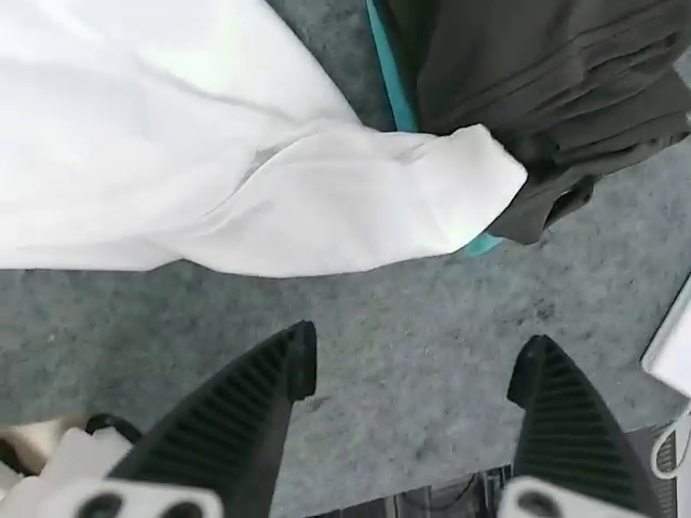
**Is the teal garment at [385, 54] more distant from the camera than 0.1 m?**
yes

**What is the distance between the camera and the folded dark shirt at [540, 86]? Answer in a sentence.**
The camera is separated from the folded dark shirt at [540, 86] by 0.235 m.

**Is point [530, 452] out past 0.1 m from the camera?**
no

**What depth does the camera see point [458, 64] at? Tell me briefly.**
The depth at point [458, 64] is 0.227 m.

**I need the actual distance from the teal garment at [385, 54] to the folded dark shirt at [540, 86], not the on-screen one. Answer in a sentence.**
The direct distance between the teal garment at [385, 54] and the folded dark shirt at [540, 86] works out to 0.078 m.

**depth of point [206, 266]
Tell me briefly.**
The camera is separated from point [206, 266] by 0.241 m.

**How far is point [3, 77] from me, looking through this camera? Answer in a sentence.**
From where the picture was taken, point [3, 77] is about 0.209 m away.

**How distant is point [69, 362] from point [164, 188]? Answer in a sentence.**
Point [69, 362] lies at a distance from point [164, 188] of about 0.105 m.

